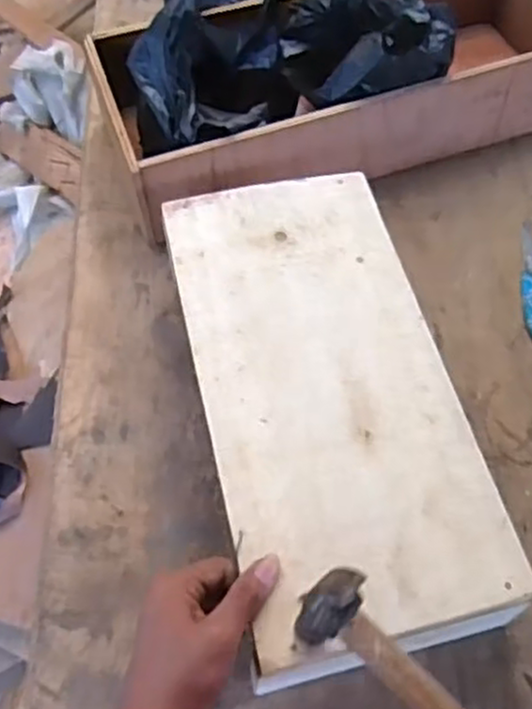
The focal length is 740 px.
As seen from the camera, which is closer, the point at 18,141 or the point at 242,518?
the point at 242,518

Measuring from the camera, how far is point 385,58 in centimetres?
72.4

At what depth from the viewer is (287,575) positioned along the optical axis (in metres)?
0.52

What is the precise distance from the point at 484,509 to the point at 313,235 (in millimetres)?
288

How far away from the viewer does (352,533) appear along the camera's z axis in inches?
20.91

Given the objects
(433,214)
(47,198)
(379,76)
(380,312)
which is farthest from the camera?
(47,198)

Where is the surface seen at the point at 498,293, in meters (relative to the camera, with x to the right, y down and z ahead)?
(0.247, -0.065, 0.766)

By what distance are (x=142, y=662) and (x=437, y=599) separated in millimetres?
201

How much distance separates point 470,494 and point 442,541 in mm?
44

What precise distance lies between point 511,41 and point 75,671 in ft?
2.91

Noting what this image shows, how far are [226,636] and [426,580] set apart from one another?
0.14 metres

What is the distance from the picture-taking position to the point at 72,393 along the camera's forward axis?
2.334 feet

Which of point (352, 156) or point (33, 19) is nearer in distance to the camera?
point (352, 156)

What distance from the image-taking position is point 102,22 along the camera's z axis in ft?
3.38

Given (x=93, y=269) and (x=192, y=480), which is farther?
(x=93, y=269)

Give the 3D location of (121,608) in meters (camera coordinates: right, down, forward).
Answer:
(-0.115, 0.204, 0.605)

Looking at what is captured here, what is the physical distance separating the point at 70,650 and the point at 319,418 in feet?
0.87

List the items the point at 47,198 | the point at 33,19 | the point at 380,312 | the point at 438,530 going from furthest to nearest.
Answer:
the point at 33,19 > the point at 47,198 > the point at 380,312 > the point at 438,530

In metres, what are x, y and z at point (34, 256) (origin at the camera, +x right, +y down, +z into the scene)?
(-0.389, -0.165, 1.258)

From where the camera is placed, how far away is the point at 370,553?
0.52 meters

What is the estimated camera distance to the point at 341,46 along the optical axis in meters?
0.78

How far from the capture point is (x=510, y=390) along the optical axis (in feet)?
2.34

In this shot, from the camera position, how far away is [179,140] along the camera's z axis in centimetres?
75.4
